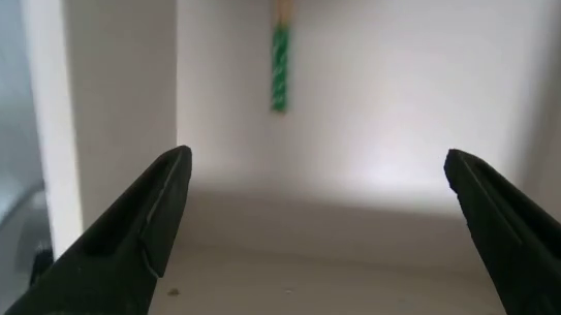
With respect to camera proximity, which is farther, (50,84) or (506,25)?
(506,25)

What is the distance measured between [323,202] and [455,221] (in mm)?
136

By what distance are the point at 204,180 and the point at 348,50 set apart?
18.8 centimetres

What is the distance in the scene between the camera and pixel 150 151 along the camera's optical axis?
27.8 cm

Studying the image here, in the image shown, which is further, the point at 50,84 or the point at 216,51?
the point at 216,51

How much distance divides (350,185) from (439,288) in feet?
0.421

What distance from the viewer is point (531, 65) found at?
287 mm

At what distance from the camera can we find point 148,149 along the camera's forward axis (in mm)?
274

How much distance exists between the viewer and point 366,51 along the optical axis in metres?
0.307

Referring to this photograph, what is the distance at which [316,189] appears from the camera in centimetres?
34.0

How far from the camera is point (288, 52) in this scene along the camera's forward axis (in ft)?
1.014

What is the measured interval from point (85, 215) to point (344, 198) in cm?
22.7

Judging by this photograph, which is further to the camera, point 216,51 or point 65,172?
point 216,51

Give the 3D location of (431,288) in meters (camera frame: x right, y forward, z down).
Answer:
(0.143, 0.310, 0.124)

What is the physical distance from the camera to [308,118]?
32.5 cm

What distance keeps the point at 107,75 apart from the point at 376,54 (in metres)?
0.219

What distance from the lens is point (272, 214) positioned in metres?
0.349

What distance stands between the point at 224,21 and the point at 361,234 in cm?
24.5

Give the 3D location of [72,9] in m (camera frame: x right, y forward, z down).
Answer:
(-0.105, 0.176, -0.075)

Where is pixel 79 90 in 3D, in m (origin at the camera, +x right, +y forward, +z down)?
(-0.107, 0.185, -0.036)

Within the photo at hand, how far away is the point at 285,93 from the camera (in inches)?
12.50
